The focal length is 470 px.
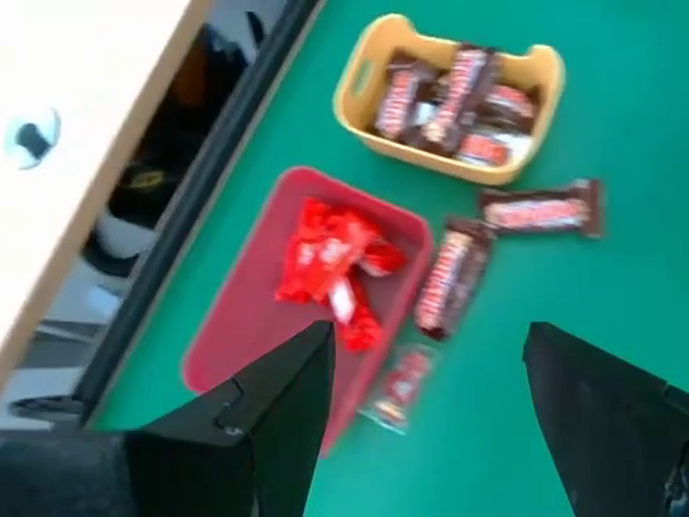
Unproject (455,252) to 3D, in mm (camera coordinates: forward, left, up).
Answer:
(347, -84, 5)

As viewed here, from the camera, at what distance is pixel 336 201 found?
37.9 centimetres

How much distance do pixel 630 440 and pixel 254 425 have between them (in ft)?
0.17

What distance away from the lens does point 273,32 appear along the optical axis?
1.484ft

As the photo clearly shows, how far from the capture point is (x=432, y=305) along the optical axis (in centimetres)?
34.8

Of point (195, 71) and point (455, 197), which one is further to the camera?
point (195, 71)

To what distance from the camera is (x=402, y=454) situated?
14.03 inches

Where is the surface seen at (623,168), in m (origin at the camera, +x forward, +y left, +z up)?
(0.346, -0.217, 0.070)

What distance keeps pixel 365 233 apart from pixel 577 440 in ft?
0.94

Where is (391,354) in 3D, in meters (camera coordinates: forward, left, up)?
(0.366, -0.037, -0.075)

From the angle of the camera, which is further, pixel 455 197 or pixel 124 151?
pixel 124 151

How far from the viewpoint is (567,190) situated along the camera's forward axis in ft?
1.12

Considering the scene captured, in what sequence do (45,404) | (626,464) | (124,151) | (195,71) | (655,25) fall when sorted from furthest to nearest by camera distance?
(195,71) → (124,151) → (45,404) → (655,25) → (626,464)

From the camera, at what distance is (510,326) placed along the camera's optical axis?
0.35 meters

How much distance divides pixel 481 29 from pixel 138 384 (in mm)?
447

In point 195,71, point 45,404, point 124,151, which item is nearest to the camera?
point 45,404

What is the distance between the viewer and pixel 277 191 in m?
0.36

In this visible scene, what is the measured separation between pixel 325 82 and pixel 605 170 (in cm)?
25.8

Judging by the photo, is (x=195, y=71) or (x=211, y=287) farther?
(x=195, y=71)

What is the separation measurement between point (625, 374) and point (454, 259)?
0.906ft

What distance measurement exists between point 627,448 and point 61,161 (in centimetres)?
55.2

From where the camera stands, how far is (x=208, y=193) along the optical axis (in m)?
0.45

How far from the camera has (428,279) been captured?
14.65 inches
